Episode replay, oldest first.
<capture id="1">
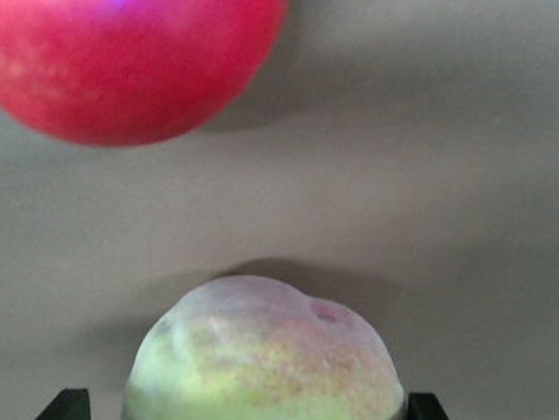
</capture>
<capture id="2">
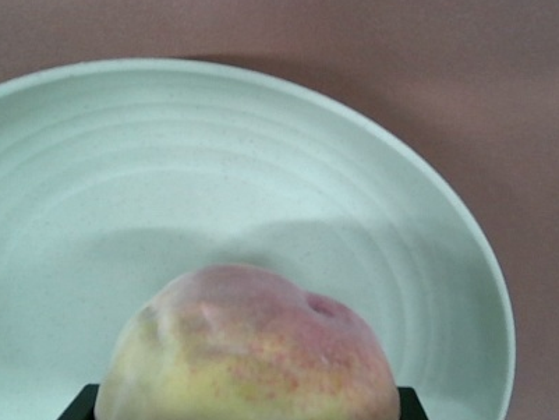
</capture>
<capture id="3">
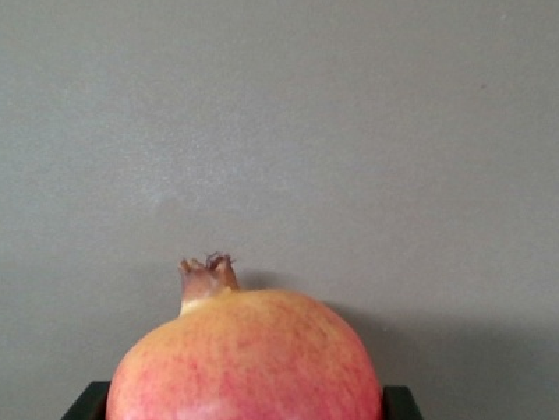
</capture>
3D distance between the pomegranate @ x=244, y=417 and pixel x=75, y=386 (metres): 0.104
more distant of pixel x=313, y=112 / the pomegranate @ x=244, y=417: pixel x=313, y=112
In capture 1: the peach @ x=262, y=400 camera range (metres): 0.125
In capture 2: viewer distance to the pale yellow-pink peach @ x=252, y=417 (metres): 0.113
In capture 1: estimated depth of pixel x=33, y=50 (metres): 0.083
